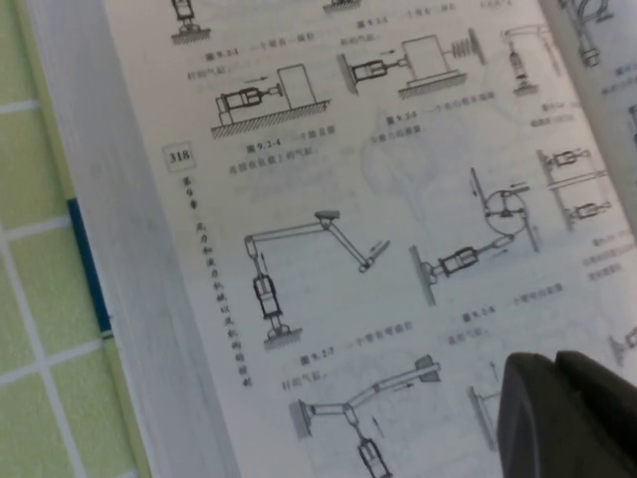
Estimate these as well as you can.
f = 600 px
**Can you tell if the surface at (x=363, y=197) is more than 0.3 m away from the camera? True or false?**
False

**The book @ (x=348, y=199) — depth? Give it in m. Digits only.**
0.213

**Depth to the surface at (x=597, y=351), please. Give it in m. Digits only.**
0.220

**what is distance of the surface at (x=488, y=179) to the camera
Give it in m. Digits only.**
0.228

**Quick one: depth of the surface at (x=357, y=214)? Give it in m. Digits only.**
0.212

**Estimate the distance between the camera and the surface at (x=22, y=355). Give it in m. Digits only.**
0.196

**Estimate the camera's range to the surface at (x=111, y=373). Give it in m. Digits only.**
0.200

**What's the camera depth reading for the surface at (x=39, y=31)? Give it in m. Digits only.**
0.217

